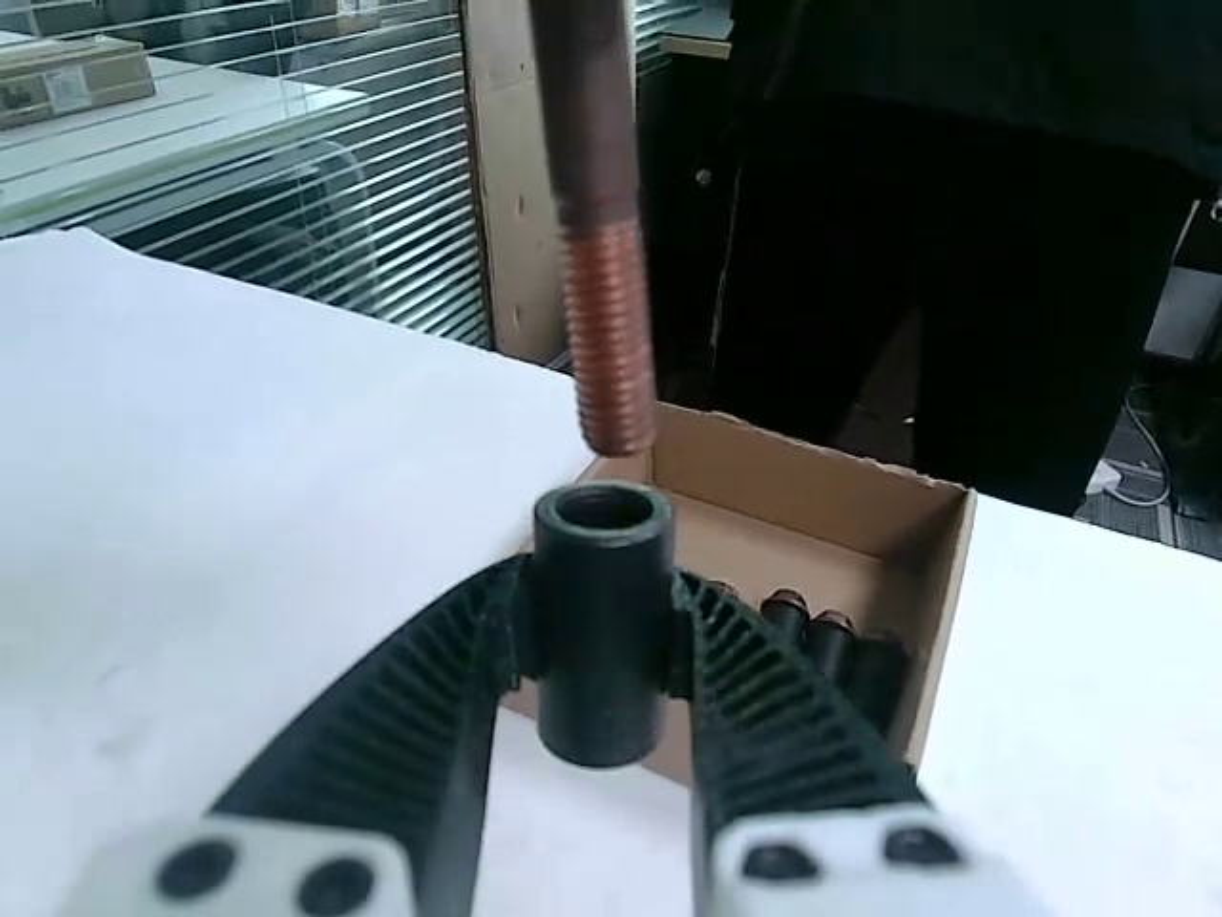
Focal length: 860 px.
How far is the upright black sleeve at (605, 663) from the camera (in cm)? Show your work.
Real span ≈ 4.5 cm
Edges: (583, 485), (618, 767)
Span in the image = √((618 − 583)² + (767 − 485)²) = 284 px
Depth = focal length × real span / span in the image = 860 × 4.5 / 284 = 13.6 cm
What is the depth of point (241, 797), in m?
0.084
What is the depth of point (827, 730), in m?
0.097
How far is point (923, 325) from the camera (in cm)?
84.8
